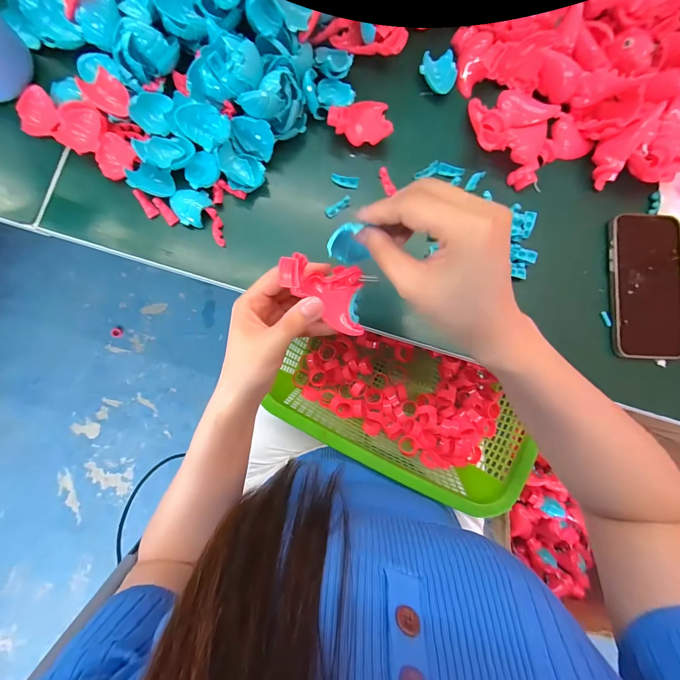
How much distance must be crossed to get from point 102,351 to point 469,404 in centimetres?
112.2

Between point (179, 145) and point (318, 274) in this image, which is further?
point (179, 145)

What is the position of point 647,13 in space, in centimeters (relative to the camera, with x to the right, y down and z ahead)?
(33.3, -35.4, 34.2)

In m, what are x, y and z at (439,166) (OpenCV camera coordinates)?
(0.110, -0.192, 0.348)

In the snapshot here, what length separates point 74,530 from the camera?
98.9 centimetres

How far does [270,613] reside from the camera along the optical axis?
0.513 ft

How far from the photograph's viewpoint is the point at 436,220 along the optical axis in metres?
0.167

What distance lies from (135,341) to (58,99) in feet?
2.861

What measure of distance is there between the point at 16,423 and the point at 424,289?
1454mm

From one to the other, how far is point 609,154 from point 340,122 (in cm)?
29.6

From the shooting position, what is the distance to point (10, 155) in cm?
38.6

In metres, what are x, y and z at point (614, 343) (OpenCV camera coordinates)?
(0.302, 0.004, 0.346)

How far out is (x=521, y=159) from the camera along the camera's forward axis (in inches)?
13.50

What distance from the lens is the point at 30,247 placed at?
1.112m

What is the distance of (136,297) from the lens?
41.52 inches

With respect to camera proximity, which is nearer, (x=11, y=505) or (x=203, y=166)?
(x=203, y=166)

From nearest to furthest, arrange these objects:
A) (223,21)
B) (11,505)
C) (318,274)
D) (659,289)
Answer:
(318,274) < (223,21) < (659,289) < (11,505)

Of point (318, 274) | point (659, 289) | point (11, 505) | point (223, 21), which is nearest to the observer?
point (318, 274)

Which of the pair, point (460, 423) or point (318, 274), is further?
point (460, 423)

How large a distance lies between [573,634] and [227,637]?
0.605 feet

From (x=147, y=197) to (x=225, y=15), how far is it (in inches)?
7.77

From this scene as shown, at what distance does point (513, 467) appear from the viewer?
38.3 centimetres

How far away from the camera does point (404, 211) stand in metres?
0.179
